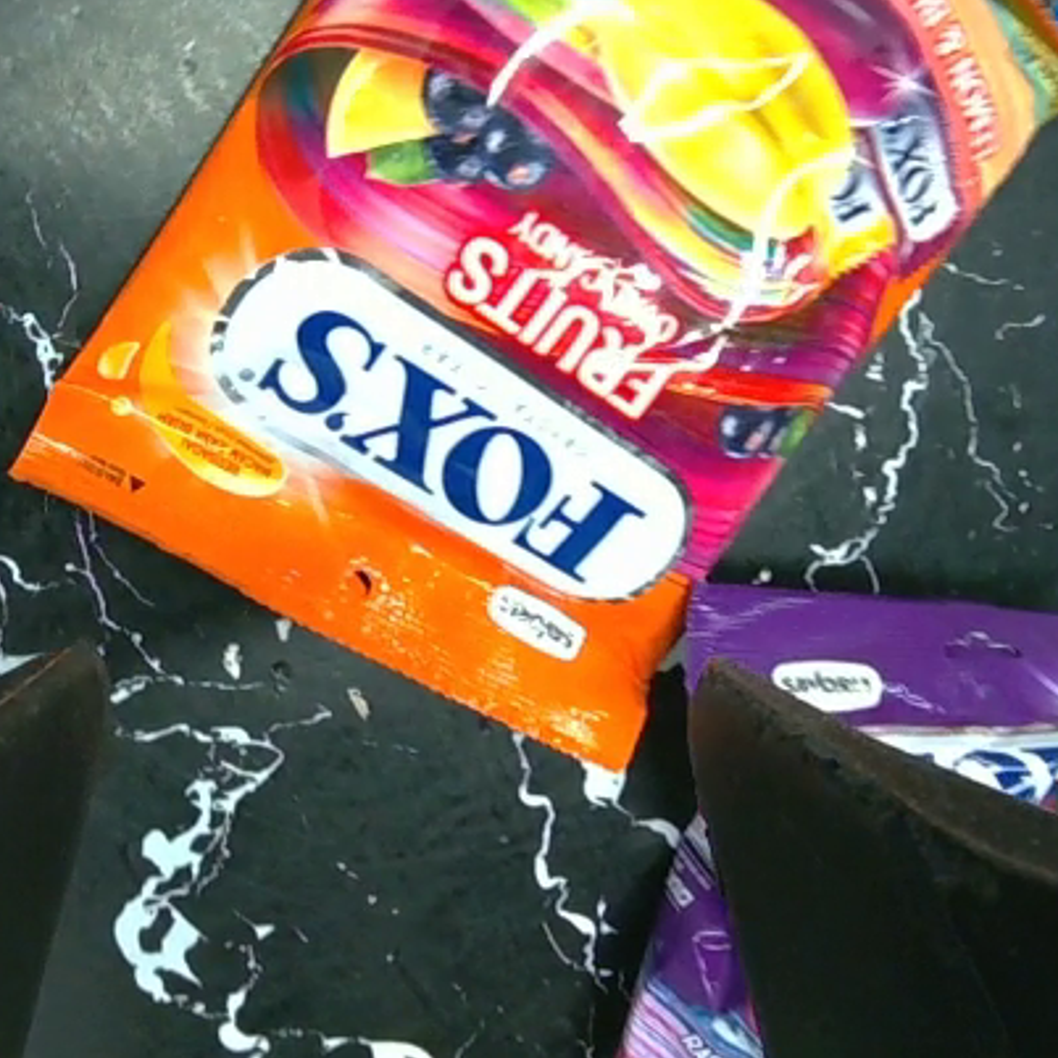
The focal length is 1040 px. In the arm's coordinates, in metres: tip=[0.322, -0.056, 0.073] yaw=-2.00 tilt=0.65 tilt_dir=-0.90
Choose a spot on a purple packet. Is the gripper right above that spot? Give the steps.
Purple packet: pixel (1022, 701)
Where the gripper would land: (310, 576)
Error right in the picture ≈ 0.146 m
Error up in the picture ≈ -0.033 m
Picture right, in the arm's axes = (cos(yaw), sin(yaw)) = (cos(-2.00), sin(-2.00)) = (-0.416, -0.909)
Picture up, in the arm's axes = (-sin(yaw), cos(yaw)) = (0.909, -0.416)
Move = error right × picture right + error up × picture up = 0.146 × (-0.416, -0.909) + (-0.033) × (0.909, -0.416) = (-0.091, -0.119) m
Target = tip + move = (0.322, -0.056) + (-0.091, -0.119) = (0.231, -0.175) m
Length of the move = √((-0.091)² + (-0.119)²) = 0.150 m
Lined up (within 0.02 m)? 0.150 ≥ 0.02, so no
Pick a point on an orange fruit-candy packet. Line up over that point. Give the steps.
Orange fruit-candy packet: pixel (561, 211)
Where the gripper would land: (310, 576)
Error right in the picture ≈ 0.040 m
Error up in the picture ≈ 0.064 m
Picture right, in the arm's axes = (cos(yaw), sin(yaw)) = (cos(-2.00), sin(-2.00)) = (-0.416, -0.909)
Picture up, in the arm's axes = (-sin(yaw), cos(yaw)) = (0.909, -0.416)
Move = error right × picture right + error up × picture up = 0.040 × (-0.416, -0.909) + 0.064 × (0.909, -0.416) = (0.042, -0.063) m
Target = tip + move = (0.322, -0.056) + (0.042, -0.063) = (0.364, -0.119) m
Length of the move = √(0.042² + (-0.063)²) = 0.076 m
Already lined up (within 0.02 m)? 0.076 ≥ 0.02, so no
